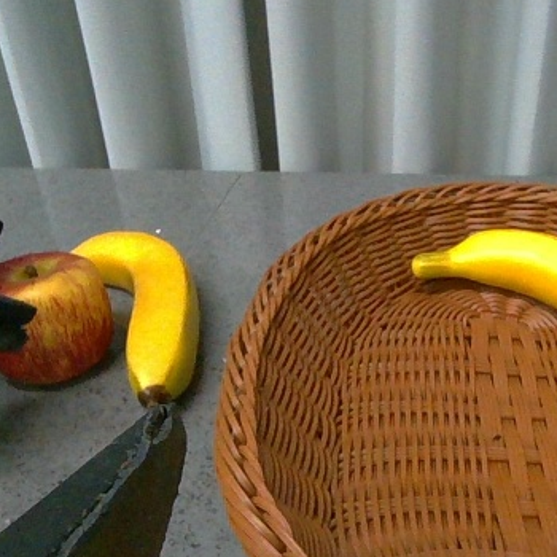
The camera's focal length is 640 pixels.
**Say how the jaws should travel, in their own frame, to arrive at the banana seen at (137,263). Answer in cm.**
Move 15.6 centimetres left, 12.5 centimetres down and 27.4 centimetres forward.

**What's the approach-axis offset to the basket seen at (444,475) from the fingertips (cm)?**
Roughly 12.3 centimetres.

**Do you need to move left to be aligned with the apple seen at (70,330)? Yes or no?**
Yes.

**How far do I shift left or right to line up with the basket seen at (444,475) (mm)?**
For the basket seen at (444,475): 25 millimetres right.

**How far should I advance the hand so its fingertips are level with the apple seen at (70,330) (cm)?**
That'd be 20.2 centimetres.

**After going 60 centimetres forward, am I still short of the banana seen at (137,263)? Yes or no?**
No.

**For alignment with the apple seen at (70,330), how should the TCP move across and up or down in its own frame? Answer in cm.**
In gripper coordinates, pointing the fingers straight at the apple seen at (70,330) calls for a shift of 16.9 centimetres left and 12.5 centimetres down.

